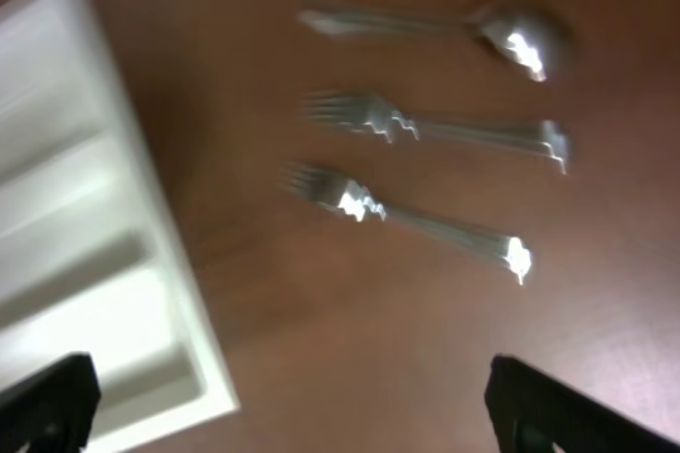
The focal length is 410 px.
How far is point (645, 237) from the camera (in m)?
0.273
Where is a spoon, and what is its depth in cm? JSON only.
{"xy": [527, 35], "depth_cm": 28.8}
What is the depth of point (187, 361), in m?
0.326
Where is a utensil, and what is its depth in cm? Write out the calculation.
Pixel: (329, 188)
Edge pixels: (290, 173), (530, 265)
Span in pixels = √((530 − 290)² + (265 − 173)²) = 257 px
Real span ≈ 18.5 cm
Distance from the camera = focal length × real span ÷ span in pixels = 410 × 18.5 ÷ 257 = 29.5 cm
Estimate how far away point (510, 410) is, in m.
0.084
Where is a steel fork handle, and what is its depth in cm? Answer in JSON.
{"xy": [496, 246], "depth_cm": 29.0}
